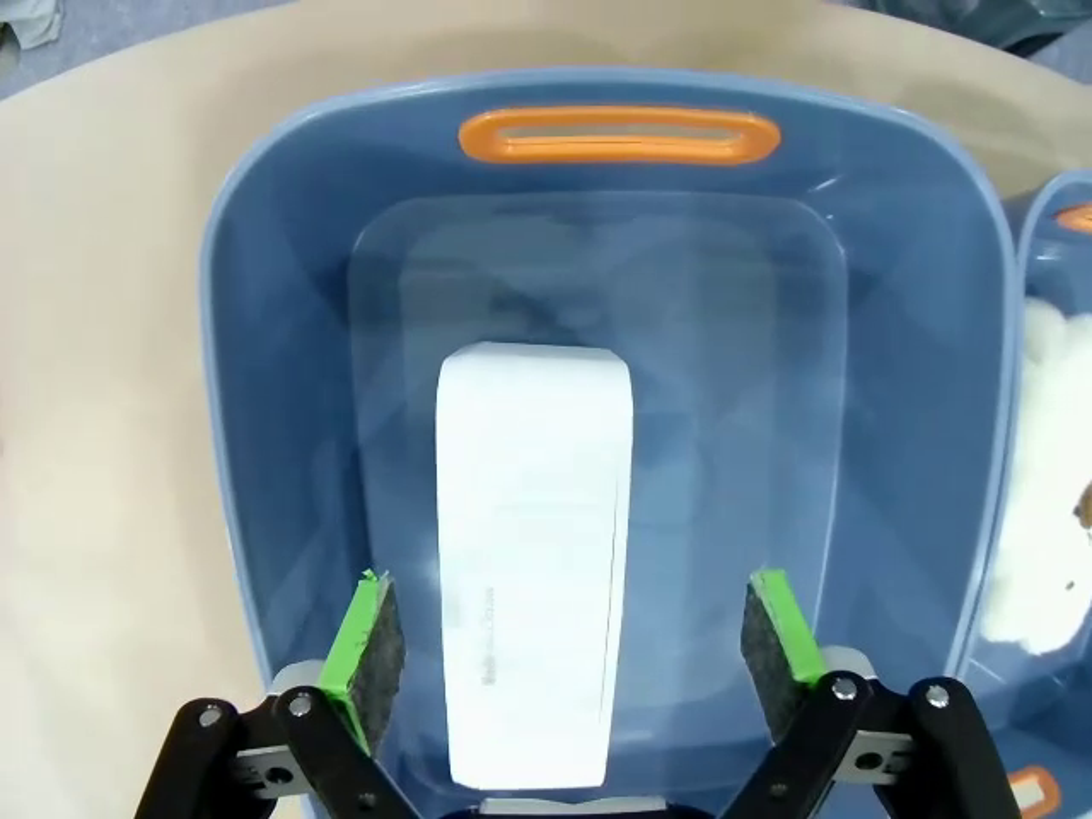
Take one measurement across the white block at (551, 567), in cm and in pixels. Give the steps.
Actual size ≈ 4.9 cm
Edge pixels: (439, 567), (625, 567)
Size in the image = 625 - 439 = 186 px
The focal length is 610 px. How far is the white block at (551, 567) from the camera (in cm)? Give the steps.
Depth = focal length · actual size / size in the image = 610 · 4.9 / 186 = 16.1 cm
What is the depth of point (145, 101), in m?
0.197
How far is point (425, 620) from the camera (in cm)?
24.4
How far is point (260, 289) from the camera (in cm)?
14.8
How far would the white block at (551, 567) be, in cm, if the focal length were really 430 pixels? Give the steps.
Depth = focal length · actual size / size in the image = 430 · 4.9 / 186 = 11.3 cm
